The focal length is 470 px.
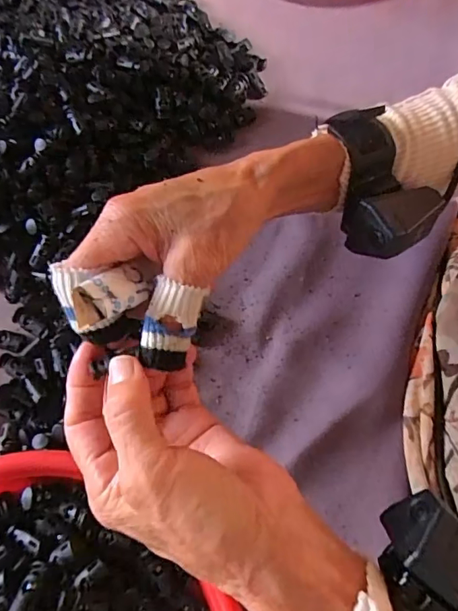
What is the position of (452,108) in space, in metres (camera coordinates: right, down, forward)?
(0.151, -0.134, 0.300)

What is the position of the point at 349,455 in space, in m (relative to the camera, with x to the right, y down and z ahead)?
(0.087, 0.104, 0.350)

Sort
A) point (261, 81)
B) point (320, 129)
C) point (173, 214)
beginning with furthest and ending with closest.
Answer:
point (261, 81), point (320, 129), point (173, 214)

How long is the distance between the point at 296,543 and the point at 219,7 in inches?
18.19

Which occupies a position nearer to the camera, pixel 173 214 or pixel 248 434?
pixel 173 214

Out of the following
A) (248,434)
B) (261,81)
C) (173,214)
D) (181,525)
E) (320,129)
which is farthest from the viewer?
(261,81)

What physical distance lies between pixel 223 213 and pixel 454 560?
18.7 centimetres

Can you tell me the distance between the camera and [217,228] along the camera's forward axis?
22.2cm

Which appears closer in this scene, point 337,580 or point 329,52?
point 337,580

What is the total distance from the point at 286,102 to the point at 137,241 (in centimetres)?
28.1

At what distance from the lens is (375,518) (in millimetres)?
337

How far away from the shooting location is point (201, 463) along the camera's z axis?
20.8 centimetres

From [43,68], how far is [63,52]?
0.084ft

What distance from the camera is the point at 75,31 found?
38.1 centimetres

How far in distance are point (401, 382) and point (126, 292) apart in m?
0.227

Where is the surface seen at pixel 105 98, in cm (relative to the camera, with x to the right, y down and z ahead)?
(-10.0, -17.1, 36.5)

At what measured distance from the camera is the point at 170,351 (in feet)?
0.740

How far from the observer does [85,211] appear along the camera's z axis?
1.201ft

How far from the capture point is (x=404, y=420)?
1.118 feet

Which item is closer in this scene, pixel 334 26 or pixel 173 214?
pixel 173 214

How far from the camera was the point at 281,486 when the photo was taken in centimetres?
22.3

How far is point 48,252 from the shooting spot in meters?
0.354

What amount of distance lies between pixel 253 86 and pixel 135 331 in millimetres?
284
